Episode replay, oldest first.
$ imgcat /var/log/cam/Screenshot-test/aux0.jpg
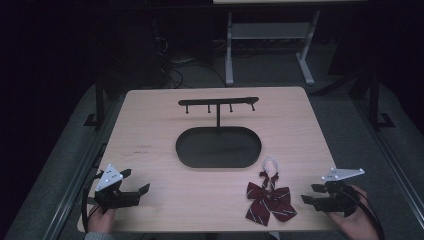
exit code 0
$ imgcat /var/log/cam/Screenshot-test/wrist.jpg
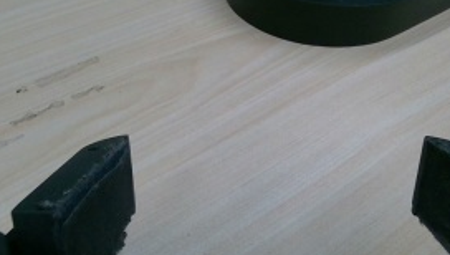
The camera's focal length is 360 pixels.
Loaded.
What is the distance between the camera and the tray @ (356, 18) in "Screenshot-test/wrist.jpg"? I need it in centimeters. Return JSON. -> {"answer_cm": 21.8}
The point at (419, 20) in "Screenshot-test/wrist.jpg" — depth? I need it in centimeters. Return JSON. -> {"answer_cm": 24.2}
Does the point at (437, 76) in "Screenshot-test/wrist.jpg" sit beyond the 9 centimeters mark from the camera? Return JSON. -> {"answer": true}
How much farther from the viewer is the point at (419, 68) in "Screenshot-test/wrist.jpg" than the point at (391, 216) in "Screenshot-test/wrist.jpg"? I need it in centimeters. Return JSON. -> {"answer_cm": 5.9}
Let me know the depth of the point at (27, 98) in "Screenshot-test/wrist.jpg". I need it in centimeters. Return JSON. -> {"answer_cm": 21.6}
